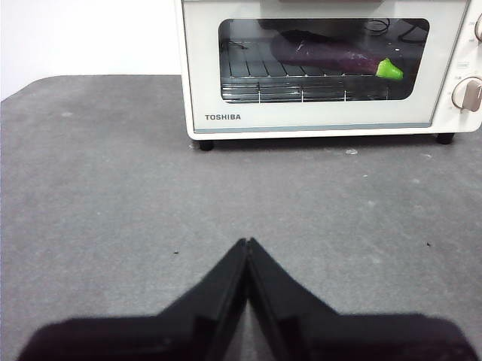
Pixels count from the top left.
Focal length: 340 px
**Question:** Break down the path from the hand to the eggplant @ <298, 48> into its three gripper-frame parts. Give it in millimetres. Format: JSON Positive means right and down and forward.
**Answer:** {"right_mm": 54, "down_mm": -76, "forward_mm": 289}

**Question:** Determine the displacement, expressed in the gripper frame, that brings the fingertips to the oven @ <414, 75>. Give it in millimetres. Format: JSON Use signs: + is right and down and forward.
**Answer:** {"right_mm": 188, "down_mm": -47, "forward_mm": 301}

